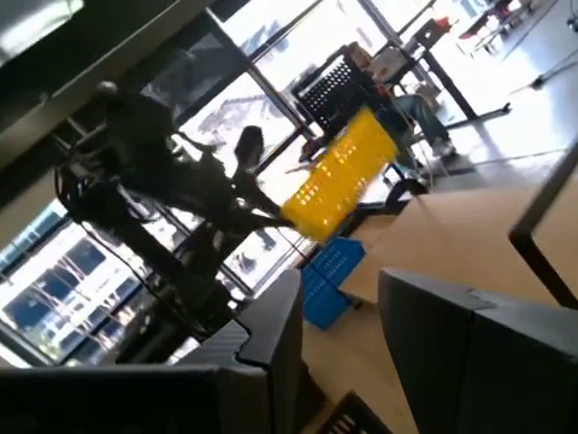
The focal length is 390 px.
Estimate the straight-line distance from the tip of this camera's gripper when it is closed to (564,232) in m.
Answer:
0.325

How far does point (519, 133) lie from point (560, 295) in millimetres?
2718

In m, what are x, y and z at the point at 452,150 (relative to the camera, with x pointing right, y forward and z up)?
(1.294, 3.039, 0.529)

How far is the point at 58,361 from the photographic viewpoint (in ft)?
11.111

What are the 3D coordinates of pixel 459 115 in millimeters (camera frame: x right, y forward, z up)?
(1488, 3340, 888)

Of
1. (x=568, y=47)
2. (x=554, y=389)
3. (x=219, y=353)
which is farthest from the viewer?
(x=568, y=47)

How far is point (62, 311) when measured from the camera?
3406mm

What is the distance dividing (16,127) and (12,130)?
0.126ft

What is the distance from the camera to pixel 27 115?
9.980 feet

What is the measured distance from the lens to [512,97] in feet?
9.778

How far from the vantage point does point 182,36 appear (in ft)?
11.376

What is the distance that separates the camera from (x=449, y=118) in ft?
11.157

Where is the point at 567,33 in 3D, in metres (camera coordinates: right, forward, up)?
(2.293, 3.095, 1.511)

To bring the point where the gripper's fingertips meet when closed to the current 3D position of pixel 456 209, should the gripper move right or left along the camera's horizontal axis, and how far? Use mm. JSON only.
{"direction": "right", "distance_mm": 205}

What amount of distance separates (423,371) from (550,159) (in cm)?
237.6

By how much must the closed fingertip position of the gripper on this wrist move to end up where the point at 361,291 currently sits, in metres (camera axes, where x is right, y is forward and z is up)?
(0.082, 0.407, -0.080)

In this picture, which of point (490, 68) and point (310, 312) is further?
point (490, 68)

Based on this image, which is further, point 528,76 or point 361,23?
point 361,23

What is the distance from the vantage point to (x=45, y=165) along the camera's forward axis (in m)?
3.288

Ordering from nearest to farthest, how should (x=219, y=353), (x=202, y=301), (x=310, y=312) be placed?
(x=219, y=353), (x=310, y=312), (x=202, y=301)

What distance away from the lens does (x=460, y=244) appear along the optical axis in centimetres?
43.4

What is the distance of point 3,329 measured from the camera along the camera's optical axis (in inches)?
124.36

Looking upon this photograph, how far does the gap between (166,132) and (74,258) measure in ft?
11.435

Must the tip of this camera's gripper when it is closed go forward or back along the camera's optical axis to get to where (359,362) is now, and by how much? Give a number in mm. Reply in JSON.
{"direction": "forward", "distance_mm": 364}

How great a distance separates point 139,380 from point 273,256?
136.51 inches

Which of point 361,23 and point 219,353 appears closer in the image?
point 219,353

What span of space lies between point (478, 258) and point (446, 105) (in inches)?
133.12
